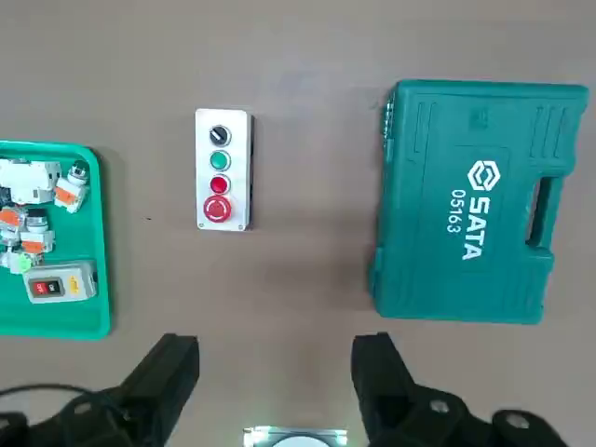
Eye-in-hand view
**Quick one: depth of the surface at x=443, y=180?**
49.4 centimetres.

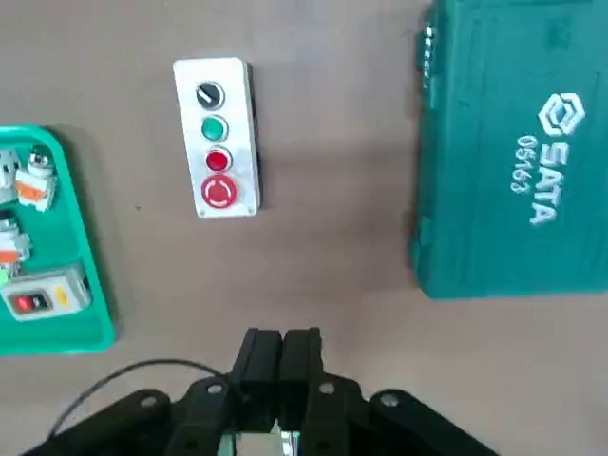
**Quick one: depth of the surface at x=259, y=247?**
51.8 centimetres.

